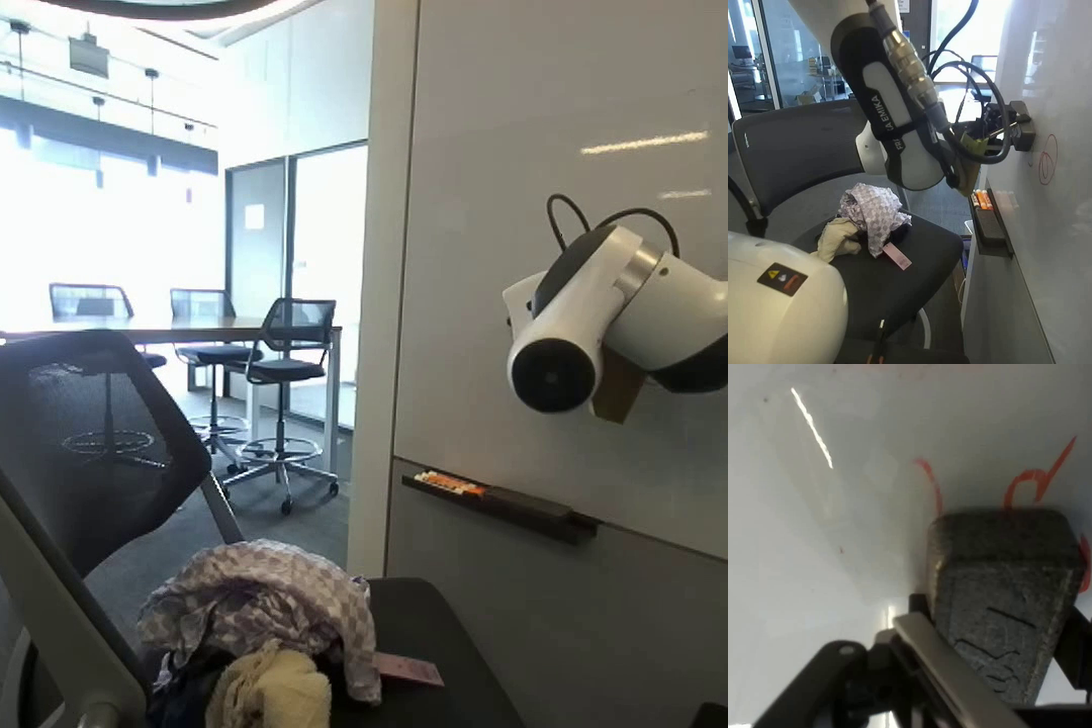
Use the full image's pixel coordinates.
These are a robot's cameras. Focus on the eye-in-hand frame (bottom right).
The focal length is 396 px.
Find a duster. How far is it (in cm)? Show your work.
Position in the image: (1006, 590)
Edge pixels: (929, 606), (1072, 606)
Size in the image = 1072 - 929 = 143 px
Real size: about 4.8 cm
Distance from the camera = focal length * real size / size in the image = 396 * 4.8 / 143 = 13.3 cm
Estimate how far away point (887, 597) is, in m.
0.17
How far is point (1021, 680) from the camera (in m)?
0.15
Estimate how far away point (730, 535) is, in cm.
14.9
